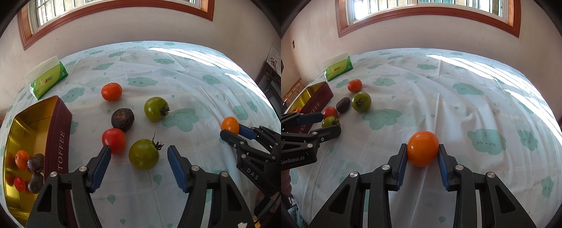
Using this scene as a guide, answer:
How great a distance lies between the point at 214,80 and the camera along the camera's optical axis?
24.1 cm

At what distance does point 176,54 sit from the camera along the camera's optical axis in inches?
13.13

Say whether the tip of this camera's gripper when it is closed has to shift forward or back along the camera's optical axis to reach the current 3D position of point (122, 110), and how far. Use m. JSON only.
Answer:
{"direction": "forward", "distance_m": 0.027}

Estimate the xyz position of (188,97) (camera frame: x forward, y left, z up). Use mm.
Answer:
(200, -99, 45)

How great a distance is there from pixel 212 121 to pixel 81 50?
33.10 inches

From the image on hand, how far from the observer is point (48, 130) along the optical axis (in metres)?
0.103

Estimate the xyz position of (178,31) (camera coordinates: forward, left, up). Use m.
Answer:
(0.552, -0.278, 0.638)

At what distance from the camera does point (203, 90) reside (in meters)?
0.213

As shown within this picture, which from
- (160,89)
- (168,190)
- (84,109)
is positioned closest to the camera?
(168,190)

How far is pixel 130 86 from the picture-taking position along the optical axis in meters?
0.221

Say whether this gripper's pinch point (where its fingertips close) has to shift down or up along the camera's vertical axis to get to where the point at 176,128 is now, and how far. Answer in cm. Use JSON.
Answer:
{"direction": "up", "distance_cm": 2.1}

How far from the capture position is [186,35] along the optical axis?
580 mm

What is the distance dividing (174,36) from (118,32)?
1.297 feet

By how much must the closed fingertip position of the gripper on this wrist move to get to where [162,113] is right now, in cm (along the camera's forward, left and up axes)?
(1.9, -3.2, 4.3)

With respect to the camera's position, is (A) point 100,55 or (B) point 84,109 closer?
(B) point 84,109

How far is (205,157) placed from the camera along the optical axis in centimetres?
13.1

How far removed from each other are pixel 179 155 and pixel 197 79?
23.4 centimetres

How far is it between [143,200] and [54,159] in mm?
122

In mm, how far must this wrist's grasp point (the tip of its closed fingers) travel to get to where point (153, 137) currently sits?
32

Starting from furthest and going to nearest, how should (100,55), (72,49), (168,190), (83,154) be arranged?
(72,49)
(100,55)
(83,154)
(168,190)

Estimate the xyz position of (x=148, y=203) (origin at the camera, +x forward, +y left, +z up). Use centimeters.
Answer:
(10.1, -1.0, -10.2)

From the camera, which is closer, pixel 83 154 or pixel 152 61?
pixel 83 154

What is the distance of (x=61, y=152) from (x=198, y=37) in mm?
1014

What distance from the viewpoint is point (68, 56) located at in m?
0.401

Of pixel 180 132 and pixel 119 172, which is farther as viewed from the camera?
pixel 180 132

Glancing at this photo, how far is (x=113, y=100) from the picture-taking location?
190 mm

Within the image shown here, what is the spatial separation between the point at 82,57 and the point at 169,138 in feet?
1.530
